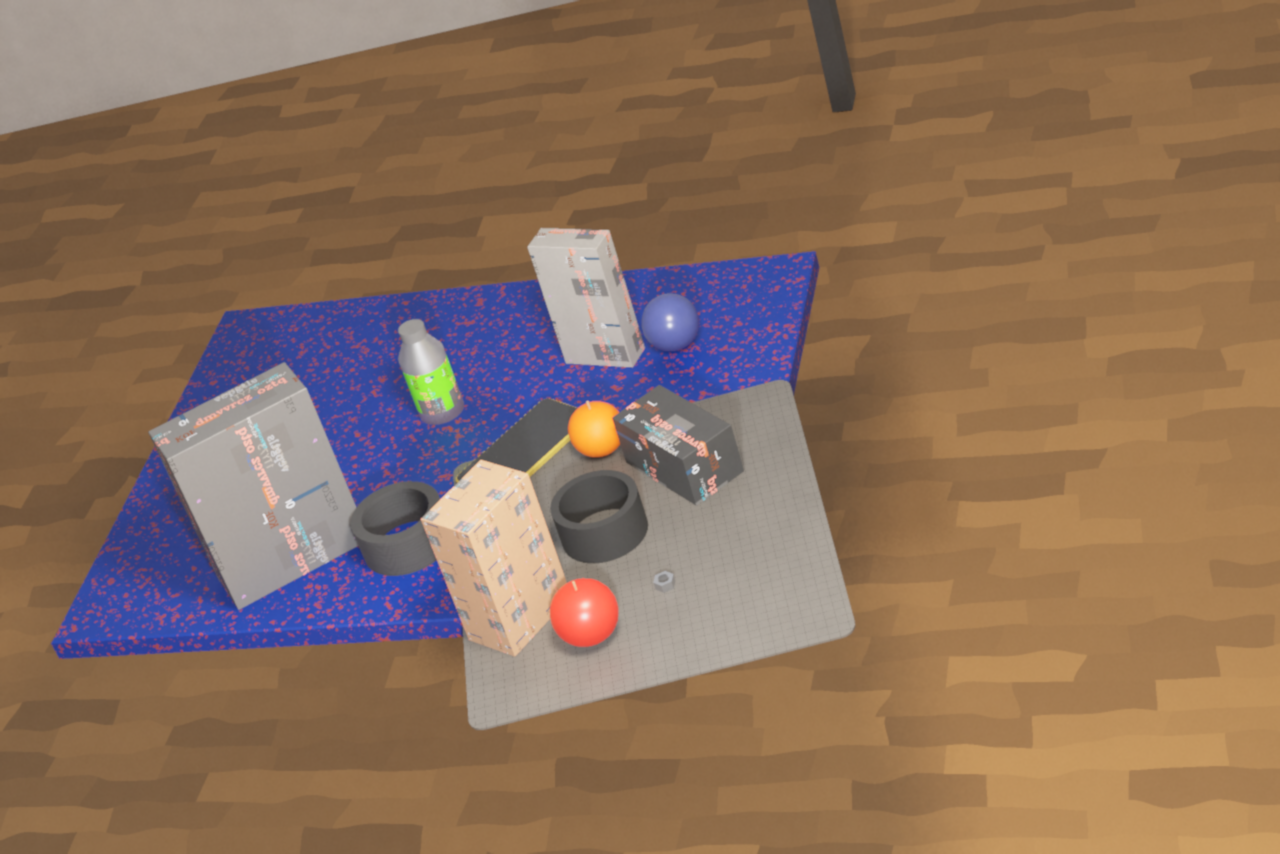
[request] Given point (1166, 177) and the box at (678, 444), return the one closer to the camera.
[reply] That would be the box at (678, 444).
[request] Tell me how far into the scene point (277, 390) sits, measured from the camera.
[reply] Close to 2.42 m.
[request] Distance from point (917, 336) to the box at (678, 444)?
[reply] Just about 1.27 m.
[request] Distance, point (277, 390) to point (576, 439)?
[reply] Approximately 0.33 m.
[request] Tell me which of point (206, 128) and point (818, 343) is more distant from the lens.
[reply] Probably point (206, 128).
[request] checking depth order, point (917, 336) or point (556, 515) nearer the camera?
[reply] The nearer one is point (556, 515).
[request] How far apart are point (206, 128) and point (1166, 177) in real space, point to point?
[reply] Roughly 2.04 m.
